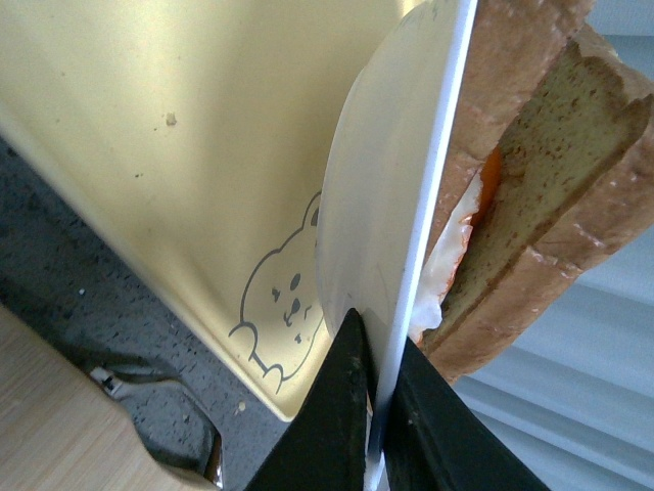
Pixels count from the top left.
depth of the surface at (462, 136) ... 93 mm
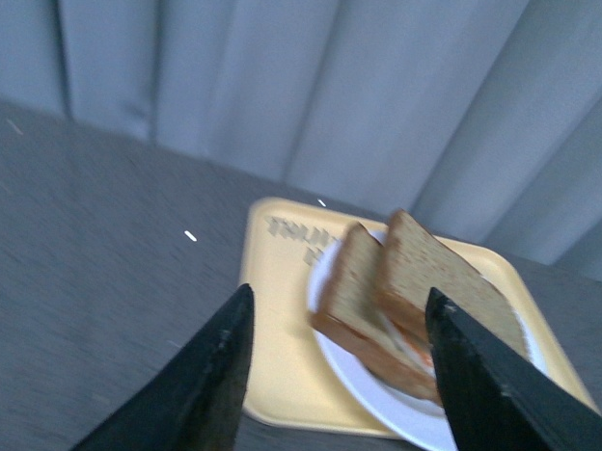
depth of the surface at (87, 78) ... 399 mm
